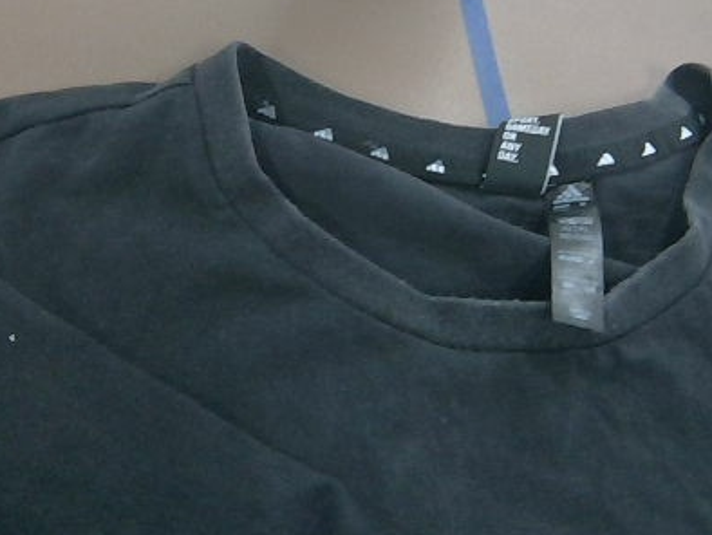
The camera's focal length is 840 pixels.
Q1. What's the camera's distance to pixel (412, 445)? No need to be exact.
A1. Roughly 25 centimetres from the viewpoint.

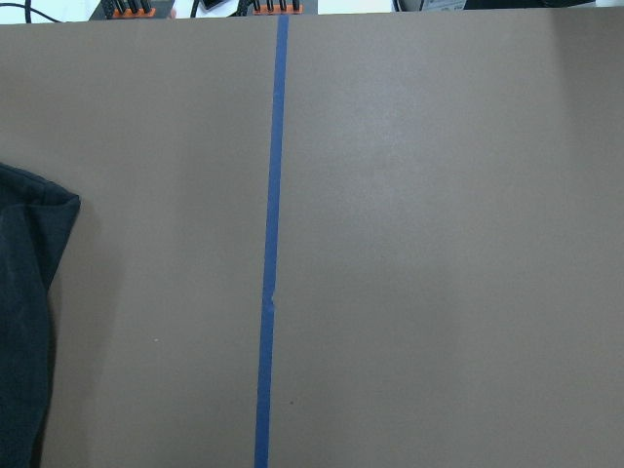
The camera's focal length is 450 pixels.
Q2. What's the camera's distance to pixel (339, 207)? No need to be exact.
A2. Roughly 37 centimetres from the viewpoint.

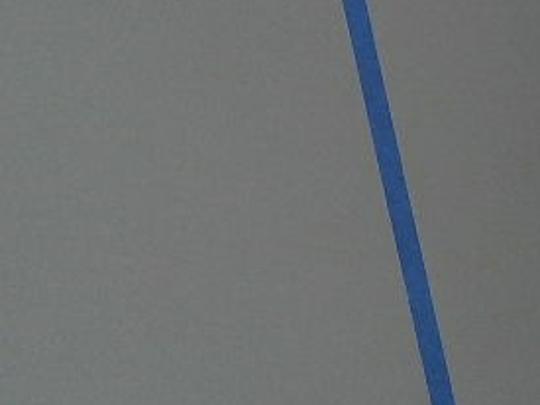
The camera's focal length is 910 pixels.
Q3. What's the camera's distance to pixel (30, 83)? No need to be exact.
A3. Roughly 40 centimetres from the viewpoint.

